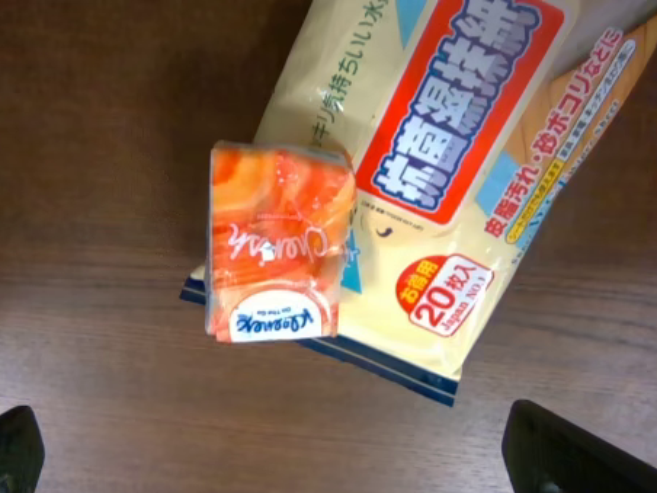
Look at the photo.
Operator: Does the orange sachet at (282,189) come in narrower than 9 centimetres?
Robot: Yes
Operator: The orange sachet at (282,189) stays where it is. Does the packet at (422,86) need to be moved left or right to reach it?
Robot: Left
Operator: Determine whether the packet at (422,86) is down or up from the orange sachet at (282,189) in the image.
Robot: Up
